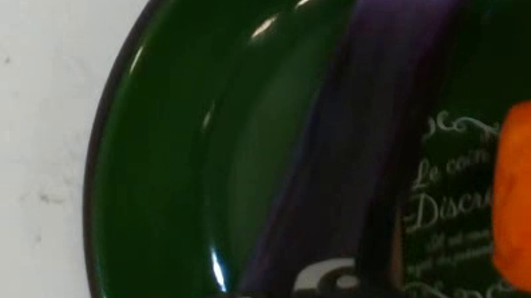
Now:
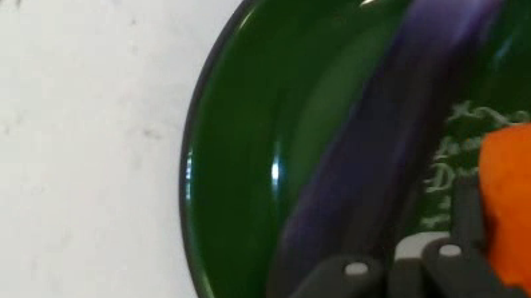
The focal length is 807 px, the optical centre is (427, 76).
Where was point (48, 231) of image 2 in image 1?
out of view
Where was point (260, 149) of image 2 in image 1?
[186, 208]
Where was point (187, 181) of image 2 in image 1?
[96, 260]
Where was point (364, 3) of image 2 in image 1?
[298, 5]
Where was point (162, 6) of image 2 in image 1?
[42, 36]
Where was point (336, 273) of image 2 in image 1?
on the gripper
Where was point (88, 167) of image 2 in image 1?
out of view
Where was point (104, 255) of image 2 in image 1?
out of view
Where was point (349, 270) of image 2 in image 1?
on the gripper
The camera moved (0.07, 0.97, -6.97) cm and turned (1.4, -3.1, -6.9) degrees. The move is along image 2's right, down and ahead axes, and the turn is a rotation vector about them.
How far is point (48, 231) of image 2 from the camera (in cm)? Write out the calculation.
Match in image 1: out of view, so can't triangulate
Depth by eye ~ 38.2 cm
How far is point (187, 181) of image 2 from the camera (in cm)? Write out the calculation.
Match in image 1: (96, 260)
Lens distortion: small
With the camera's turn undone = (96, 260) rotated by (-1.4, 3.1, 6.9) degrees = (124, 239)
Shift in x = 124 - 187 = -63 px
Pixels from centre = 124 - 427 = -303 px
Depth = (focal length * move right - pixels from centre * move ahead) / shift = (807 * 0.07 - (-303) * (-6.97)) / (-63) = (56.49 - 2111.91) / (-63) = -2055.42 / (-63) = 32.6 cm
